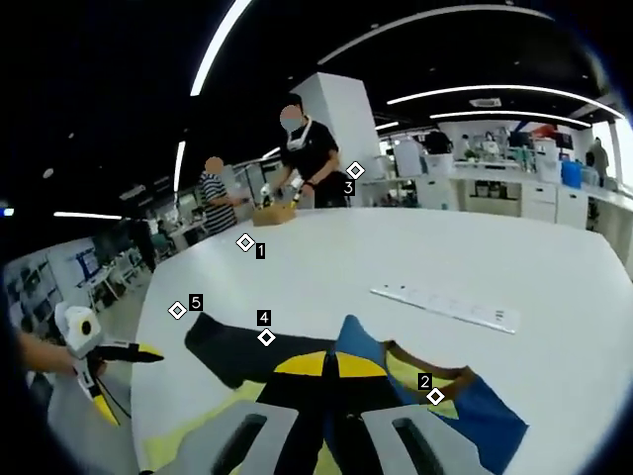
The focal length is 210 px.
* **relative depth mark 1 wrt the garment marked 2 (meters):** 0.860
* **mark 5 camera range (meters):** 0.518
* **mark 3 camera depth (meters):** 2.609
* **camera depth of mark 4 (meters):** 0.353
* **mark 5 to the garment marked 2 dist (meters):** 0.682
